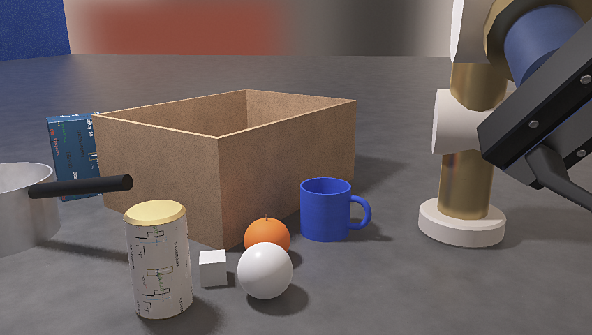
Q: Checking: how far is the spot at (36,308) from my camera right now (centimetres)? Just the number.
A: 51.5
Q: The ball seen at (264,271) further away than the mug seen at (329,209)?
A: nope
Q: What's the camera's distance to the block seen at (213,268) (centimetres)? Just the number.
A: 55.2
